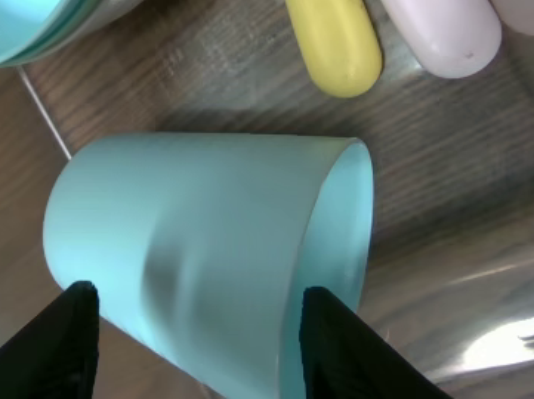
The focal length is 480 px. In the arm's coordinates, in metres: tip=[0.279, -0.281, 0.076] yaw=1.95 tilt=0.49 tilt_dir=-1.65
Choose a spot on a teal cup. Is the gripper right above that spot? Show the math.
Teal cup: at (204, 222)
Where the gripper would land: (228, 269)
Gap right in the picture ≈ -0.010 m
Gap up in the picture ≈ 0.006 m
Picture right, in the arm's axes = (cos(yaw), sin(yaw)) = (cos(1.95), sin(1.95)) = (-0.370, 0.929)
Picture up, in the arm's axes = (-sin(yaw), cos(yaw)) = (-0.929, -0.370)
Move = gap right × picture right + gap up × picture up = -0.010 × (-0.370, 0.929) + 0.006 × (-0.929, -0.370) = (-0.002, -0.012) m
Target = tip + move = (0.279, -0.281) + (-0.002, -0.012) = (0.277, -0.293) m
Distance to move = √((-0.002)² + (-0.012)²) = 0.012 m
Lined up (within 0.02 m)? 0.012 < 0.02, so yes
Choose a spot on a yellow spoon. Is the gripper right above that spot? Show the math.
Yellow spoon: at (332, 27)
Where the gripper would land: (228, 269)
Gap right in the picture ≈ 0.008 m
Gap up in the picture ≈ 0.053 m
Picture right, in the arm's axes = (cos(yaw), sin(yaw)) = (cos(1.95), sin(1.95)) = (-0.370, 0.929)
Picture up, in the arm's axes = (-sin(yaw), cos(yaw)) = (-0.929, -0.370)
Move = gap right × picture right + gap up × picture up = 0.008 × (-0.370, 0.929) + 0.053 × (-0.929, -0.370) = (-0.052, -0.012) m
Target = tip + move = (0.279, -0.281) + (-0.052, -0.012) = (0.227, -0.293) m
Distance to move = √((-0.052)² + (-0.012)²) = 0.053 m
Lined up (within 0.02 m)? 0.053 ≥ 0.02, so no
